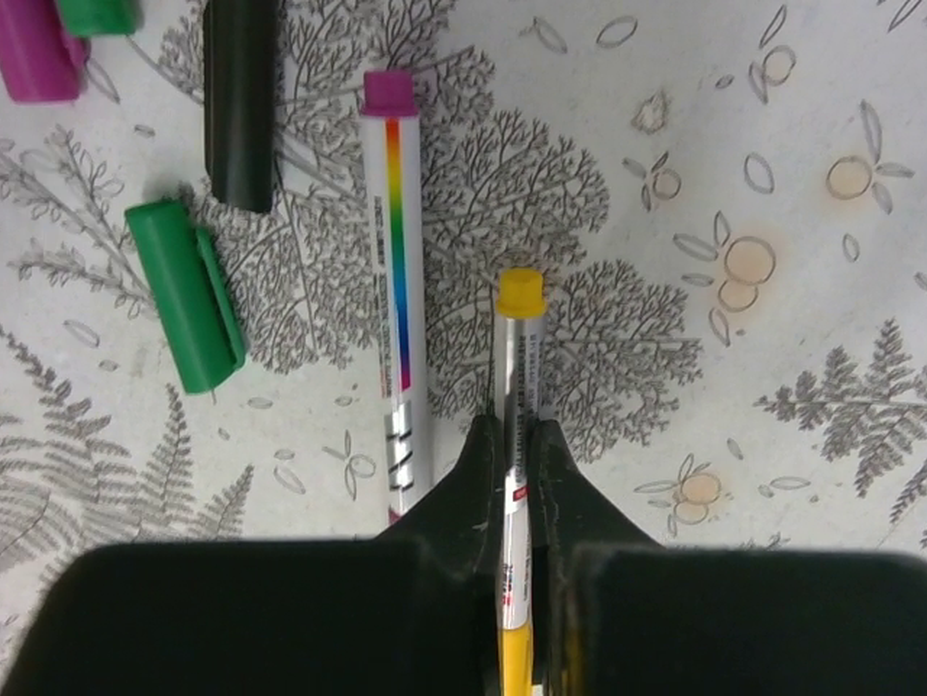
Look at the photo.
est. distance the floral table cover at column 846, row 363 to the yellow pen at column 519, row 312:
2.9 inches
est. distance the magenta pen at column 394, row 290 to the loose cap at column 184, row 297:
1.8 inches
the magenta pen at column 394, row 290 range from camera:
5.0 inches
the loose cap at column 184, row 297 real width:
0.6 inches
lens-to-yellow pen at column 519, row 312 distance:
5.1 inches
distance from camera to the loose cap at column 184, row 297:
5.2 inches
